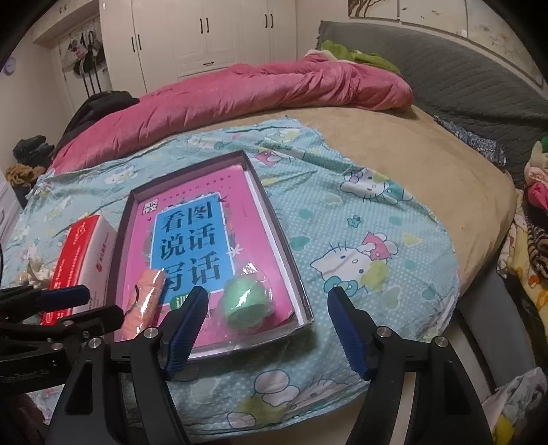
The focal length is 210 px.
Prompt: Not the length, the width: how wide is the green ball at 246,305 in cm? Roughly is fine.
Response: 4 centimetres

